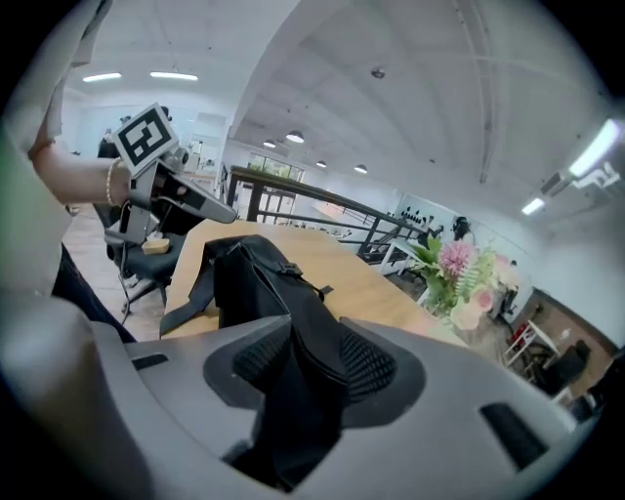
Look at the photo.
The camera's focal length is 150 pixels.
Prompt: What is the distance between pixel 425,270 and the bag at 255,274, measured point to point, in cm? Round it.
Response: about 28 cm

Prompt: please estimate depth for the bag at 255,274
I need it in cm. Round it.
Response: about 20 cm

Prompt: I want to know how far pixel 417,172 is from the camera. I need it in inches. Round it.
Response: about 167 in

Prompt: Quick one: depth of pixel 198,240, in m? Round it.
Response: about 0.45 m

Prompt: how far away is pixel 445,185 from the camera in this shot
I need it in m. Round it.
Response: about 3.63 m

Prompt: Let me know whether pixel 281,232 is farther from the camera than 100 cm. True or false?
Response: false

